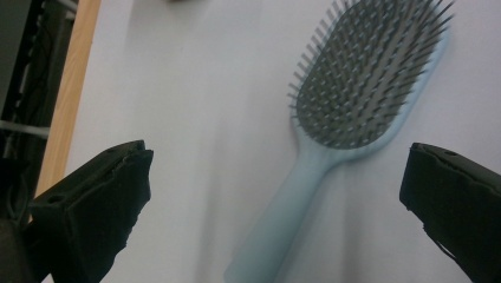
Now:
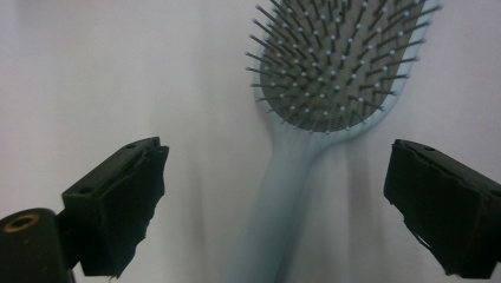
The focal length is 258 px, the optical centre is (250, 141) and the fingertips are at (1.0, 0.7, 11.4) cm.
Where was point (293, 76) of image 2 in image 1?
[319, 103]
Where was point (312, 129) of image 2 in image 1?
[329, 144]
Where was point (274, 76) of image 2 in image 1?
[306, 101]
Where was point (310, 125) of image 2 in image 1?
[327, 141]
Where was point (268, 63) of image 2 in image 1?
[303, 92]
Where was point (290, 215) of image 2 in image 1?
[298, 218]
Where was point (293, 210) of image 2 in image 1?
[303, 214]
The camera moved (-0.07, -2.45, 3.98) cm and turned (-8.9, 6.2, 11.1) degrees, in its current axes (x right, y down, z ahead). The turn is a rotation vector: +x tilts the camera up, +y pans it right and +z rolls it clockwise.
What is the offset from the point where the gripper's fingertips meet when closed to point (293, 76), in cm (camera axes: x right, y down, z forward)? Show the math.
In image 1: (319, 103)
Lens distortion: small
Without the rotation = (319, 103) rotated by (8.9, -6.2, -11.1) degrees = (279, 52)
Disparity in y = 52 - 76 = -24 px
Pixels from centre = 52 - 141 = -89 px
Depth = (focal length × move down - pixels from centre × move ahead) / disparity = (258 × (-2.45) - (-89) × 3.98) / (-24) = (-632.1 - (-354.22)) / (-24) = -277.88 / (-24) = 11.6 cm
Right of the camera = (x - centre x) × depth / focal length = (293 - 250) × 11.6 / 258 = 1.9 cm
Down from the camera = (y - centre y) × depth / focal length = (76 - 141) × 11.6 / 258 = -2.9 cm
Offset = (right, down, depth) - fingertips = (1.9, -2.9, 11.6) - (1.0, 0.7, 11.4) = (0.9, -3.6, 0.2) cm
Is that point where the fingertips would close? no
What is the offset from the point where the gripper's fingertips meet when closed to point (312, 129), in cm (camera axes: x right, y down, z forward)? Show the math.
In image 1: (329, 144)
Lens distortion: small
Without the rotation = (329, 144) rotated by (8.9, -6.2, -11.1) degrees = (296, 92)
Disparity in y = 92 - 129 = -37 px
Pixels from centre = 92 - 141 = -49 px
Depth = (focal length × move down - pixels from centre × move ahead) / disparity = (258 × (-2.45) - (-49) × 3.98) / (-37) = (-632.1 - (-195.02)) / (-37) = -437.08 / (-37) = 11.8 cm
Right of the camera = (x - centre x) × depth / focal length = (312 - 250) × 11.8 / 258 = 2.8 cm
Down from the camera = (y - centre y) × depth / focal length = (129 - 141) × 11.8 / 258 = -0.5 cm
Offset = (right, down, depth) - fingertips = (2.8, -0.5, 11.8) - (1.0, 0.7, 11.4) = (1.8, -1.2, 0.4) cm
Is that point where the fingertips would close? maybe
